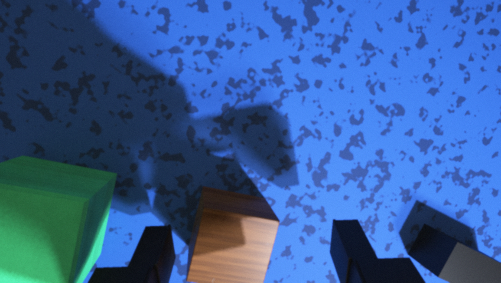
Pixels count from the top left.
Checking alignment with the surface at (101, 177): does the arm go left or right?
left
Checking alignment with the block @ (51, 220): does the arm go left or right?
left
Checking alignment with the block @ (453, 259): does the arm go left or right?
right
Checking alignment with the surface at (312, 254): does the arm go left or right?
right
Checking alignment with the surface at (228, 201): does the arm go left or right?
left
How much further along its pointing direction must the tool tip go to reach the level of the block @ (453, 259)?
1.4 cm
